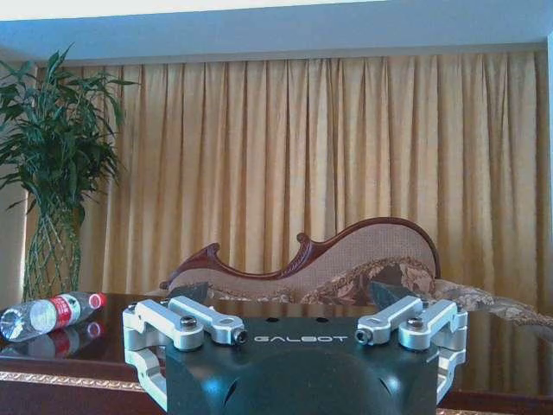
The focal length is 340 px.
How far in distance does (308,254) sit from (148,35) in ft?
5.923

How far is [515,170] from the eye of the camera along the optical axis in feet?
8.199

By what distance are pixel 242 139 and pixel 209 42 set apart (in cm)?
72.9

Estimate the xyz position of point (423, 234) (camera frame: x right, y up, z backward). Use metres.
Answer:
(0.893, -0.148, -2.002)

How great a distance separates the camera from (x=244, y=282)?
2073 millimetres

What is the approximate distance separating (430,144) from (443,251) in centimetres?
80.5

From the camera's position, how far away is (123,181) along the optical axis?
9.172 feet

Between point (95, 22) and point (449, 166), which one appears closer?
point (95, 22)

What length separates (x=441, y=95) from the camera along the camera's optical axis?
101.35 inches

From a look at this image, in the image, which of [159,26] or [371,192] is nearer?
[159,26]

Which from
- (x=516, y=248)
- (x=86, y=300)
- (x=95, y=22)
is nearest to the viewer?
(x=86, y=300)

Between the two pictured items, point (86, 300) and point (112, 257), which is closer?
point (86, 300)

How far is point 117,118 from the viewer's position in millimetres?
2437

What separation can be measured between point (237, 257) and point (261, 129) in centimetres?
102.9

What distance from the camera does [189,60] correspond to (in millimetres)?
2720

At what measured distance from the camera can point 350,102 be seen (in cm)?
263.6

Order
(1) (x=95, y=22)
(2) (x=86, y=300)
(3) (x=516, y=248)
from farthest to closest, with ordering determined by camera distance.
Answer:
(3) (x=516, y=248) → (1) (x=95, y=22) → (2) (x=86, y=300)

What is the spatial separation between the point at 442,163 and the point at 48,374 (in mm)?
2664

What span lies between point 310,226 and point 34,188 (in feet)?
6.084

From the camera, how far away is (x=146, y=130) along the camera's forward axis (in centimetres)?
279.4

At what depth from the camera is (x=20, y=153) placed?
210.1 cm

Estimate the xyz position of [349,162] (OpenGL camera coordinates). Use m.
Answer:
(0.588, 0.369, -2.617)

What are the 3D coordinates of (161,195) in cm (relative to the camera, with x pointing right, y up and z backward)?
(-91.7, 11.4, -276.0)
